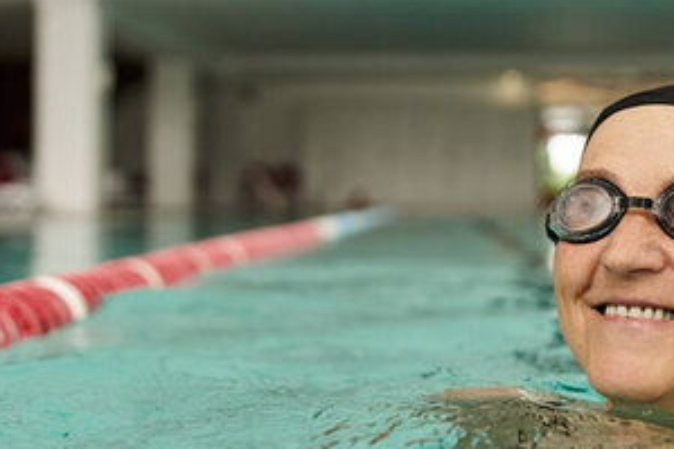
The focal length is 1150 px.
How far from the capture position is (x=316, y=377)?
294 cm

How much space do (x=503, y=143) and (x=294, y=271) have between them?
2251 cm

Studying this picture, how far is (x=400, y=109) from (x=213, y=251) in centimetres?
2276

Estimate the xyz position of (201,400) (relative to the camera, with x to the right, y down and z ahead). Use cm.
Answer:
(-28, 37, 252)

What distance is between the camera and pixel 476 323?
4.29 meters

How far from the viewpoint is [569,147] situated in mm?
28366

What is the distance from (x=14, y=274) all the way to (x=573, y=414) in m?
4.66

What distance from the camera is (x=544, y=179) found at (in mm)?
28894

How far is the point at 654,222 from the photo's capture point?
1624mm

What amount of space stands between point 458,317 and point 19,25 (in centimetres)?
1678

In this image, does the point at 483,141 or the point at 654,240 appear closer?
the point at 654,240

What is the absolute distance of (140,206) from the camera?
69.8 feet

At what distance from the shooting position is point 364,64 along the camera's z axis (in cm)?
2347

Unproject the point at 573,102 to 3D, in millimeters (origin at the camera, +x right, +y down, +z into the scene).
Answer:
(5809, -2983, 27906)

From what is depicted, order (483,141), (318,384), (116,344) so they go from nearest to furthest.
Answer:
(318,384)
(116,344)
(483,141)

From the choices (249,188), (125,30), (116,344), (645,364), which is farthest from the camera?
(249,188)

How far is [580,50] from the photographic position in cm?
2137

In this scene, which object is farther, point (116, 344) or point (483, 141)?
point (483, 141)

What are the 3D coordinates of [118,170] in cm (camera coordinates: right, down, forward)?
(-527, -134, 2884)

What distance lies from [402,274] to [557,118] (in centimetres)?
2260

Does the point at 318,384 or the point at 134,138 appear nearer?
the point at 318,384

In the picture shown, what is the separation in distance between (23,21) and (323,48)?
5289 mm

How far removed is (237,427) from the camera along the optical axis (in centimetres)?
217
